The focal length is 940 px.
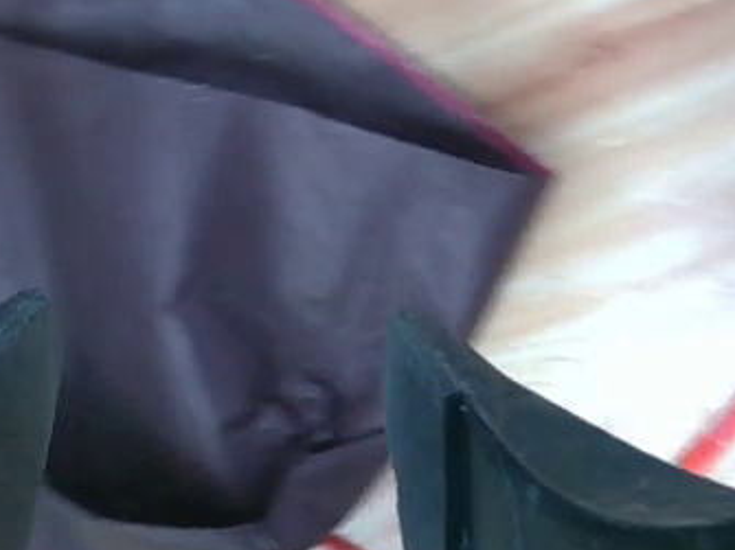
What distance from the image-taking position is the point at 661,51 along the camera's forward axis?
0.872 feet

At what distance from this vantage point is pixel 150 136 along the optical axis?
0.276m

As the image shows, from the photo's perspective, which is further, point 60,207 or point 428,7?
point 60,207

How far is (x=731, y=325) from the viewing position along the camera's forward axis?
27.0 cm

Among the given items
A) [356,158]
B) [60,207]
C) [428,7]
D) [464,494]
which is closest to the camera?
[464,494]

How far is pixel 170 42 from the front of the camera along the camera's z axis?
0.954 feet

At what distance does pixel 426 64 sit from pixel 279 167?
2.19 inches

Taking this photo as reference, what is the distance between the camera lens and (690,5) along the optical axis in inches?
10.35

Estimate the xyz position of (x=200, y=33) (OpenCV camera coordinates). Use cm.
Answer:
(-5.3, -7.7, 29.0)

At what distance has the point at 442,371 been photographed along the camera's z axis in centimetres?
11.0

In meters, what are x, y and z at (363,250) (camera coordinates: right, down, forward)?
(-0.002, -0.007, 0.267)

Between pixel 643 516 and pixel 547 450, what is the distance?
0.85 inches

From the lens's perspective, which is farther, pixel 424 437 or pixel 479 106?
pixel 479 106

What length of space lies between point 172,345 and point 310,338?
1.74 inches

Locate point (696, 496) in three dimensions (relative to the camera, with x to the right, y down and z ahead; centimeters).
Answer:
(2.4, 1.6, 7.5)

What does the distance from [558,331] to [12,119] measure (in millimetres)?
185

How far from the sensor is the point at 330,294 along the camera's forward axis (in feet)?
0.909

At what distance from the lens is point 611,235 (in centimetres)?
27.4

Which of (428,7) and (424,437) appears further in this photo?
(428,7)

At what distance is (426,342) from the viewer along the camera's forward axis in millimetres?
120

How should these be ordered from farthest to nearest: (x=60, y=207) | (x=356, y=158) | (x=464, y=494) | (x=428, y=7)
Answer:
(x=60, y=207), (x=428, y=7), (x=356, y=158), (x=464, y=494)

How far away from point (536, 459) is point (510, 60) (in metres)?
0.206

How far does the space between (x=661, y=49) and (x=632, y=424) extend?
0.105m
